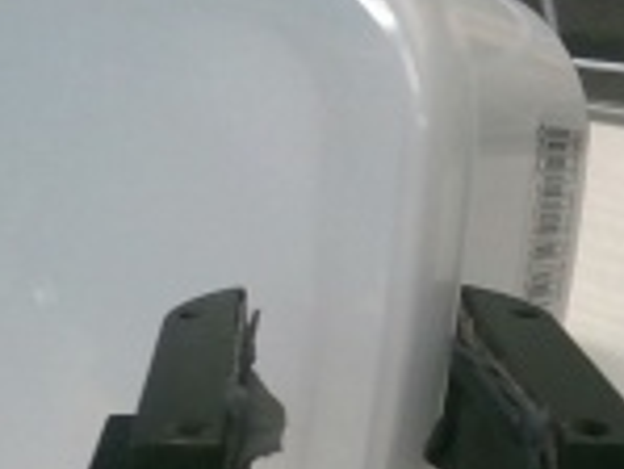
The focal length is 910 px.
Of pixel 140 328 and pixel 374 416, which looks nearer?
pixel 374 416

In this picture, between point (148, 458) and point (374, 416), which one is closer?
point (148, 458)

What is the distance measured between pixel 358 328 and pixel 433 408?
0.015 m

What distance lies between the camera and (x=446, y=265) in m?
0.110

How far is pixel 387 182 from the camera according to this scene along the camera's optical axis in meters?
0.108

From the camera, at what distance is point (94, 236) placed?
16.3 centimetres

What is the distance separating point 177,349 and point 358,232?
0.031 metres

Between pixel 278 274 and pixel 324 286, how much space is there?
10mm

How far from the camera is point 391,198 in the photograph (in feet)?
0.353

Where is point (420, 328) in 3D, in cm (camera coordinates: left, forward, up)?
(-1.3, 11.1, -1.2)

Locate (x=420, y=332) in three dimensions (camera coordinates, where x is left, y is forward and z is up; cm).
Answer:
(-1.3, 11.1, -1.2)

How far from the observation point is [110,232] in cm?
16.1

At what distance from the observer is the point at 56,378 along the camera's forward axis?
0.171m

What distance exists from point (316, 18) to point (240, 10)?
0.016m

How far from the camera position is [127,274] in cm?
16.0

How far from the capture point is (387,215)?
10.9cm
